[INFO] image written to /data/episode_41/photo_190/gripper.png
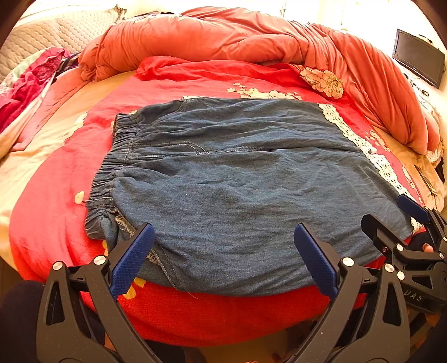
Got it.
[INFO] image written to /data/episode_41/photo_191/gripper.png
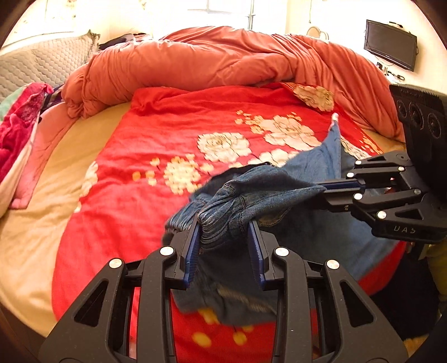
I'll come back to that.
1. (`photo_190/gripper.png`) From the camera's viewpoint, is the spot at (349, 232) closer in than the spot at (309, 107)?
Yes
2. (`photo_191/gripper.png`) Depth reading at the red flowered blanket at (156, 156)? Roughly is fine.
31 centimetres
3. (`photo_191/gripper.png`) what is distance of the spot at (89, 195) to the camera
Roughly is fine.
24 centimetres
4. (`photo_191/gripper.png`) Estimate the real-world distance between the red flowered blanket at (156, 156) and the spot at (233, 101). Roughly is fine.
33 centimetres
